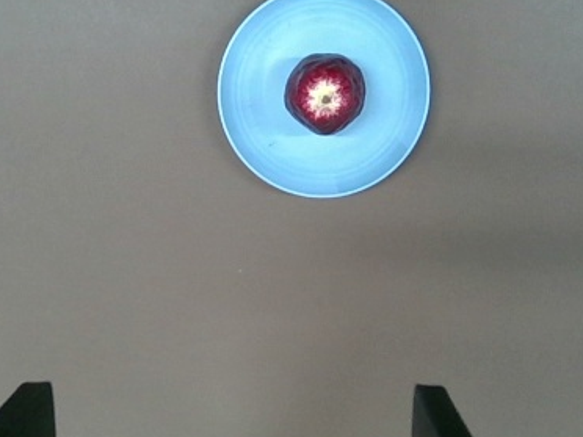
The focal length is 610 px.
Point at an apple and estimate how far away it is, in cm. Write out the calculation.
Position in the image: (323, 91)
Opposite edges: (295, 67), (357, 116)
Span in the image = √((357 - 295)² + (116 - 67)²) = 79 px
Physical span ≈ 6.9 cm
Depth = focal length × physical span / span in the image = 610 × 6.9 / 79 = 53.3 cm
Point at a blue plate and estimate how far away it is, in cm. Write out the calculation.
Position in the image: (317, 19)
Opposite edges: (218, 90), (430, 90)
Span in the image = 430 - 218 = 212 px
Physical span ≈ 20.0 cm
Depth = focal length × physical span / span in the image = 610 × 20.0 / 212 = 57.5 cm
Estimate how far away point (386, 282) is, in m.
0.63
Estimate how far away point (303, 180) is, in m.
0.60
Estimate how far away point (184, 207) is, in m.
0.63
